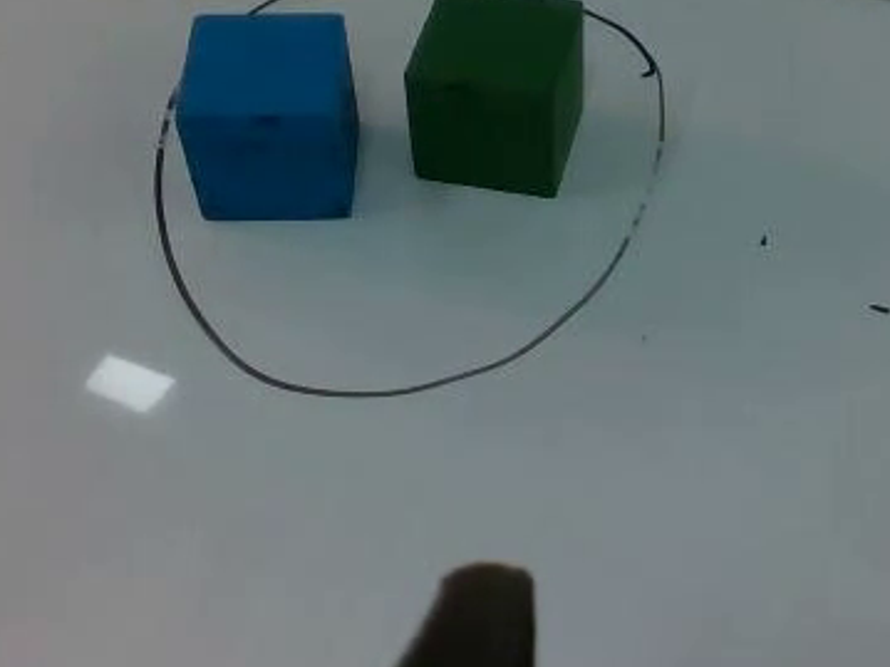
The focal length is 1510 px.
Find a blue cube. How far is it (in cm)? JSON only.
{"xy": [273, 115], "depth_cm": 46.4}
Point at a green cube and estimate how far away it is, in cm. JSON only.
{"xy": [494, 90], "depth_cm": 47.4}
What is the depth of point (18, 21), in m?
0.578
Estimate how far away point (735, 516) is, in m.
0.427
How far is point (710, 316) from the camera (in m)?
0.476
